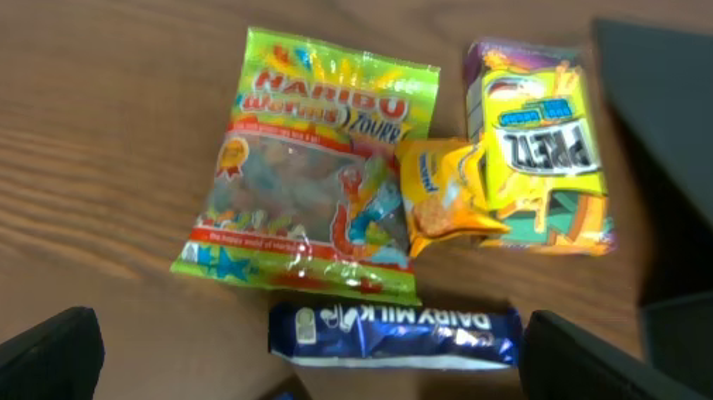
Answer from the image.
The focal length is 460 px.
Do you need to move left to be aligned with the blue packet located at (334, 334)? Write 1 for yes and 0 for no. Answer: 0
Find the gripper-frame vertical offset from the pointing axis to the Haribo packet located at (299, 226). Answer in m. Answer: down 0.076
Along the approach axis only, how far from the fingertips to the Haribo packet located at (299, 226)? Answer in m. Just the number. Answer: 0.160
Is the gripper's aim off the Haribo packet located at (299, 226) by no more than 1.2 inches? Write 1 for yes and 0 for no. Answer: 0
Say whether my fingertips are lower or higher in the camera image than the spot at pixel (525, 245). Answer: lower
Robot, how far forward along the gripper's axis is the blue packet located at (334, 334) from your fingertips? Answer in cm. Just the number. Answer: 11.6
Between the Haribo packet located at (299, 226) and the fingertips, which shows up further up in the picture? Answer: the Haribo packet located at (299, 226)
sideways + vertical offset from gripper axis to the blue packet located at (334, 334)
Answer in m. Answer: right 0.015, then down 0.118
